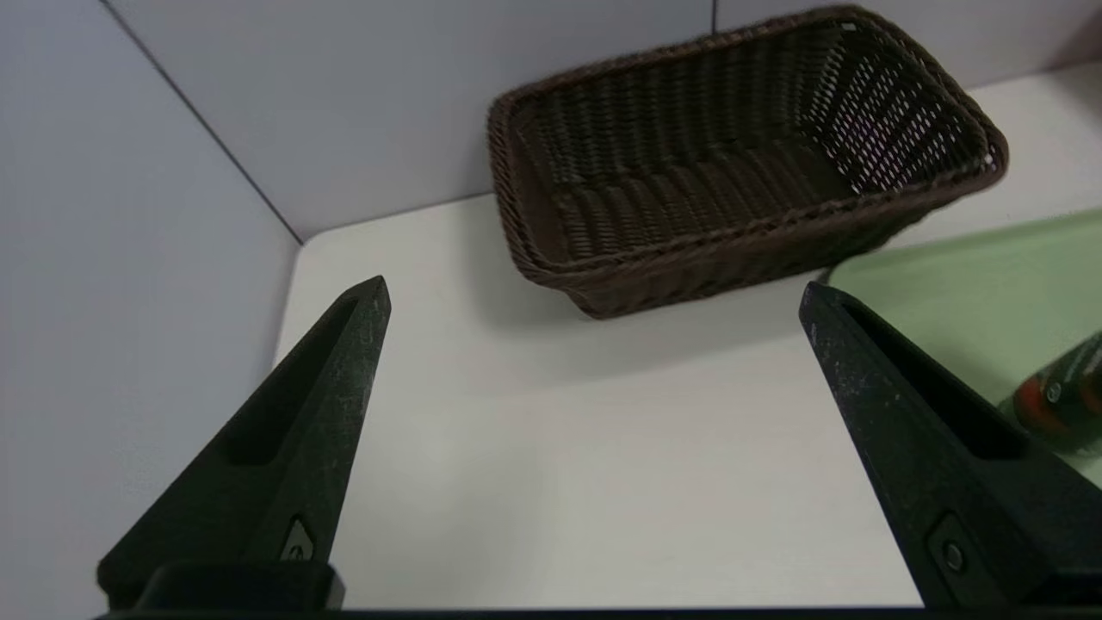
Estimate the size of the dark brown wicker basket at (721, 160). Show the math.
Actual size: about 29.9 cm
Opposite edges: (501, 217), (971, 99)
Size in the image = sqrt((971 - 501)^2 + (217 - 99)^2) = 485 px
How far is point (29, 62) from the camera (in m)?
0.293
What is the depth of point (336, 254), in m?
0.522
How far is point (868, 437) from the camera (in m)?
0.097
